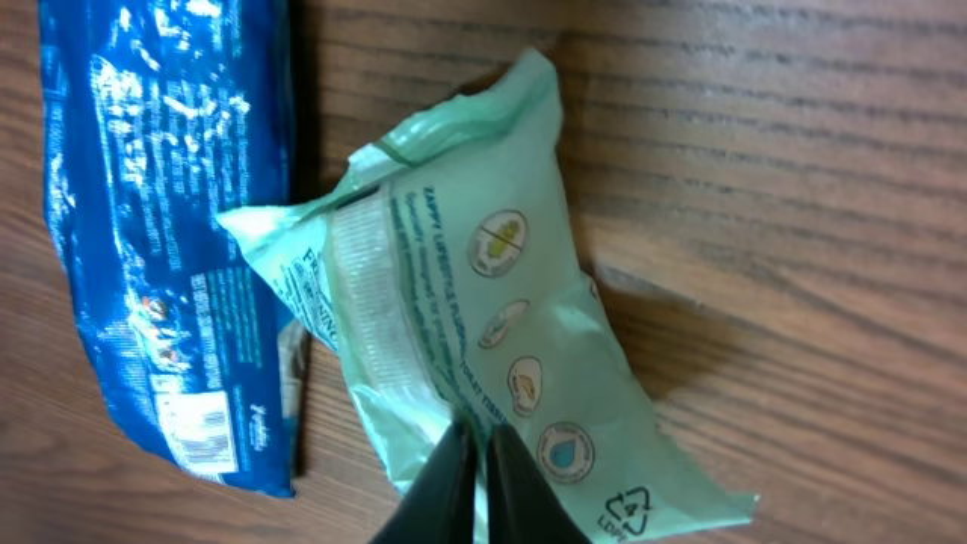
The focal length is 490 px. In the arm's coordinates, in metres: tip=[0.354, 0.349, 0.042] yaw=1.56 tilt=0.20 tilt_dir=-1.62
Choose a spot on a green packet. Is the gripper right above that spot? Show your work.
Green packet: pixel (420, 263)
Spot straight below the gripper: (514, 326)
Gap right in the picture ≈ -0.011 m
Gap up in the picture ≈ 0.036 m
Picture right, in the arm's axes = (cos(yaw), sin(yaw)) = (cos(1.56), sin(1.56)) = (0.011, 1.000)
Picture up, in the arm's axes = (-sin(yaw), cos(yaw)) = (-1.000, 0.011)
Move = gap right * picture right + gap up * picture up = -0.011 * (0.011, 1.000) + 0.036 * (-1.000, 0.011) = (-0.036, -0.011) m
Goal = tip + move = (0.354, 0.349) + (-0.036, -0.011) = (0.318, 0.338) m
Distance to move = sqrt((-0.036)^2 + (-0.011)^2) = 0.038 m
Lined up (within 0.02 m)? 0.038 >= 0.02, so no
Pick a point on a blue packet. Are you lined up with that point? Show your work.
Blue packet: pixel (166, 74)
Spot straight below the gripper: (514, 326)
Gap right in the picture ≈ -0.066 m
Gap up in the picture ≈ 0.066 m
Picture right, in the arm's axes = (cos(yaw), sin(yaw)) = (cos(1.56), sin(1.56)) = (0.011, 1.000)
Picture up, in the arm's axes = (-sin(yaw), cos(yaw)) = (-1.000, 0.011)
Move = gap right * picture right + gap up * picture up = -0.066 * (0.011, 1.000) + 0.066 * (-1.000, 0.011) = (-0.067, -0.065) m
Goal = tip + move = (0.354, 0.349) + (-0.067, -0.065) = (0.287, 0.284) m
Distance to move = sqrt((-0.067)^2 + (-0.065)^2) = 0.093 m
Lined up (within 0.02 m)? 0.093 >= 0.02, so no
